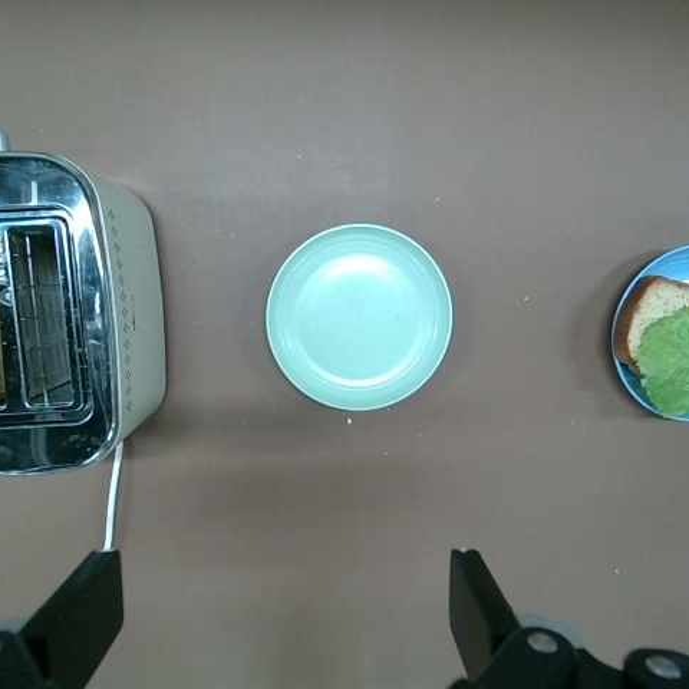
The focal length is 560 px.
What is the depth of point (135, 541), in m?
0.637
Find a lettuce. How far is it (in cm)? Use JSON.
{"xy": [686, 352], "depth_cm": 58.0}
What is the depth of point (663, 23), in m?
0.589
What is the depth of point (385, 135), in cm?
59.1
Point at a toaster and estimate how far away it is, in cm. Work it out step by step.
Location: (65, 240)
Opposite edges: (12, 151), (58, 469)
Size in the image = √((58 - 12)² + (469 - 151)²) = 321 px
Physical size ≈ 24.4 cm
Distance from the camera = focal length · physical size / size in the image = 560 · 24.4 / 321 = 42.6 cm
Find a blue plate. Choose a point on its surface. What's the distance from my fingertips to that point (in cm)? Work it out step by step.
Where the fingertips would meet: at (288, 560), depth ≈ 16.4 cm
Blue plate: at (358, 319), depth ≈ 60.8 cm
Ahead = object depth - fingertip depth = 60.8 - 16.4 = 44.4 cm
Right of the fingertips ≈ 4.8 cm
Down from the fingertips ≈ -9.6 cm
Total distance = √(ahead² + right² + down²) = √(44.4² + 4.8² + (-9.6)²) = 45.7 cm
